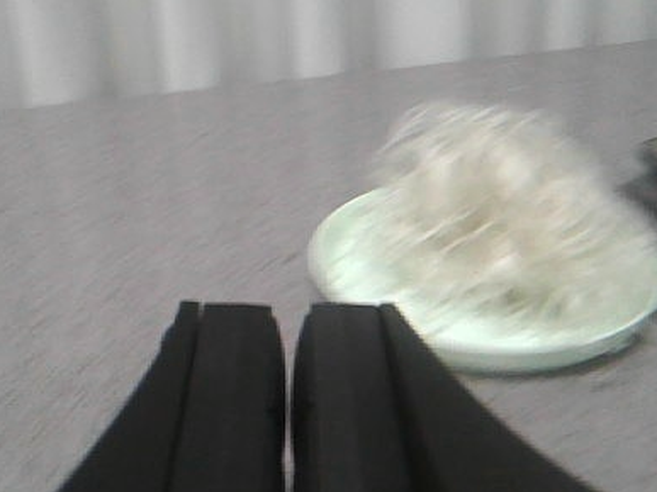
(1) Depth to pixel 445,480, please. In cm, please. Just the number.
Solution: 7.6
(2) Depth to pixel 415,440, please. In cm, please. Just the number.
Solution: 8.6
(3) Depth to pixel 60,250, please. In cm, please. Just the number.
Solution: 51.8
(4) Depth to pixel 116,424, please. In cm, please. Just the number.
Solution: 8.7
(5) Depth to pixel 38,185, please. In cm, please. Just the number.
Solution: 60.2
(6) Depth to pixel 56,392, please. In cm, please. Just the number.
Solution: 39.9
